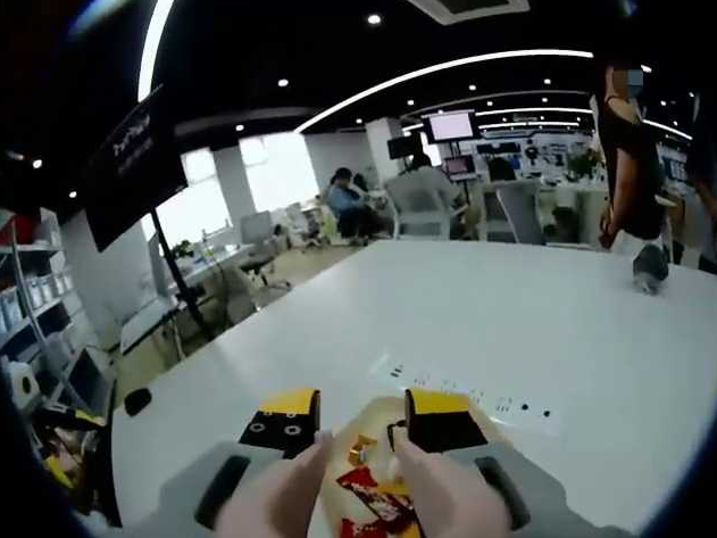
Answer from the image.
From the viewpoint of this photo, the point at column 419, row 255 is 76.2 centimetres away.
From the viewpoint of this photo, the point at column 352, row 139 is 589.4 centimetres away.
From the viewpoint of this photo, the point at column 333, row 301 is 61.2 centimetres away.
From the viewpoint of this photo, the point at column 526, row 433 is 17.4 centimetres away.
